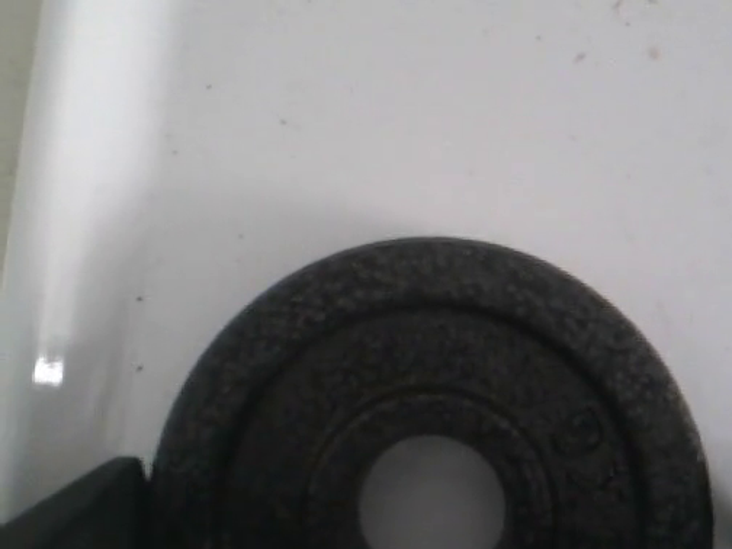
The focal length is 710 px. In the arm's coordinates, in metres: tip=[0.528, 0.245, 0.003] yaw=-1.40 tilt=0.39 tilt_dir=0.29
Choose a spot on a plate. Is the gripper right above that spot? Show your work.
Plate: at (581, 481)
Spot straight below the gripper: (459, 503)
Gap right in the picture ≈ 0.019 m
Gap up in the picture ≈ 0.007 m
Picture right, in the arm's axes = (cos(yaw), sin(yaw)) = (cos(-1.40), sin(-1.40)) = (0.170, -0.985)
Picture up, in the arm's axes = (-sin(yaw), cos(yaw)) = (0.985, 0.170)
Move = gap right · picture right + gap up · picture up = 0.019 · (0.170, -0.985) + 0.007 · (0.985, 0.170) = (0.010, -0.018) m
Target = tip + move = (0.528, 0.245) + (0.010, -0.018) = (0.538, 0.227) m
Distance to move = √(0.010² + (-0.018)²) = 0.021 m
Lined up (within 0.02 m)? 0.021 ≥ 0.02, so no
